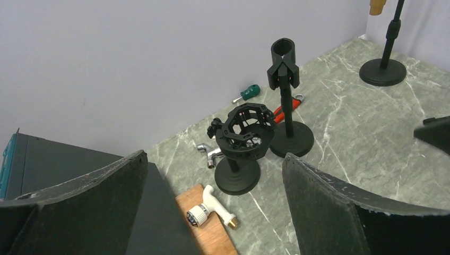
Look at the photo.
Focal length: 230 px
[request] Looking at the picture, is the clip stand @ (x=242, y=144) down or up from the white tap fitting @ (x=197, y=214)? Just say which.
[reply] up
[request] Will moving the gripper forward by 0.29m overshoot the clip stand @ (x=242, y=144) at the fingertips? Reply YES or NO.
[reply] YES
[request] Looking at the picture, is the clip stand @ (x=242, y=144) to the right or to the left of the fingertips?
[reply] right
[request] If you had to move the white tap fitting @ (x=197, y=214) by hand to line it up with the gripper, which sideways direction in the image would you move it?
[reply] right
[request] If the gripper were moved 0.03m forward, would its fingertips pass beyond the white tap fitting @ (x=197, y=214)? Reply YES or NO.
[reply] NO
